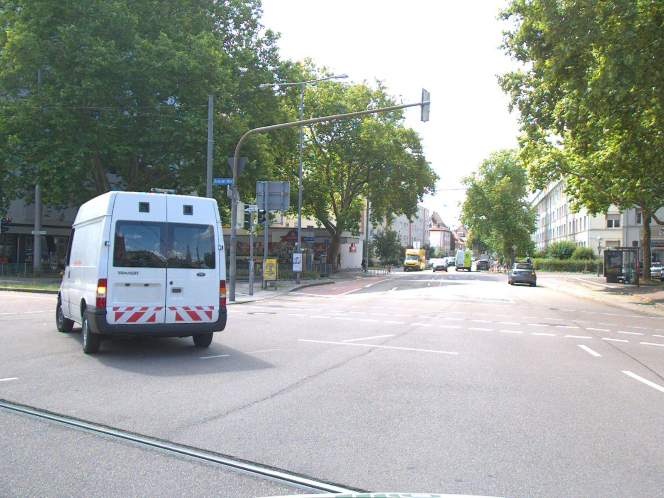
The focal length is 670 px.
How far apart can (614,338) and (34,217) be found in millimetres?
49634

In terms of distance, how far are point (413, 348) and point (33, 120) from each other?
3094 cm

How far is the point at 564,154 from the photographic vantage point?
40.4 m

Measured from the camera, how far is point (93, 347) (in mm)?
9526

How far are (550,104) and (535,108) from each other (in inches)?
108

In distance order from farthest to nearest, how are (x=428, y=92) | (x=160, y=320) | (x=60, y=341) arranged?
(x=428, y=92), (x=60, y=341), (x=160, y=320)

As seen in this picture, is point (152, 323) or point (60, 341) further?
point (60, 341)

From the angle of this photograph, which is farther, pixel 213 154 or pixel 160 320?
pixel 213 154

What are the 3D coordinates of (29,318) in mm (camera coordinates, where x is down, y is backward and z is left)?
(1546, -15899, 7064)

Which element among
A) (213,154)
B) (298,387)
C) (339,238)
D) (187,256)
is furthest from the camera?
(339,238)

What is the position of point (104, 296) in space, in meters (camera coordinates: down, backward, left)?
(0.62, -9.31, 3.12)

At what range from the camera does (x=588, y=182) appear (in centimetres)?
4979

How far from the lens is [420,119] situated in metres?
18.9

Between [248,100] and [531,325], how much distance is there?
101 ft

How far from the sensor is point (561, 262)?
7416 cm

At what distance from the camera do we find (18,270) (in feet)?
150

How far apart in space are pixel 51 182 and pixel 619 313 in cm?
2997

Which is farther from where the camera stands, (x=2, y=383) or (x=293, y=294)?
(x=293, y=294)

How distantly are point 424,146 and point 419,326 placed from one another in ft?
151

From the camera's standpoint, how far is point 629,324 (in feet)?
51.9

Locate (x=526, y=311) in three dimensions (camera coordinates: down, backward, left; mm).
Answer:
(1711, -19212, -5627)

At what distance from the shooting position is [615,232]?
253 feet

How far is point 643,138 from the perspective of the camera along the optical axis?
1318 inches
